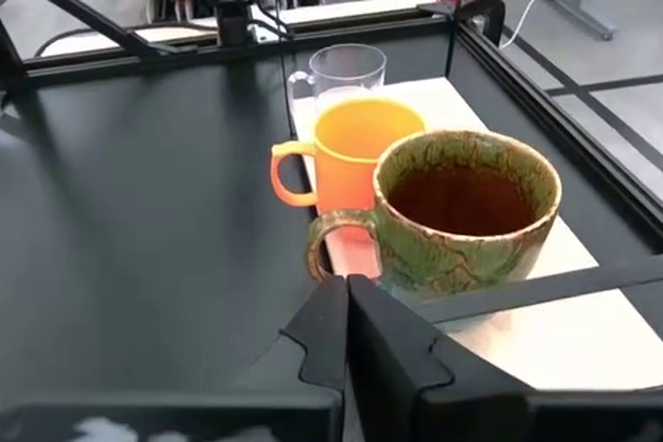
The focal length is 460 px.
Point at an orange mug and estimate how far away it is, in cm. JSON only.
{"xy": [361, 124], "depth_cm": 37.9}
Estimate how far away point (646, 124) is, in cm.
200.9
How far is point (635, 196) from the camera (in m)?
0.44
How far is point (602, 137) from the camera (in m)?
1.97
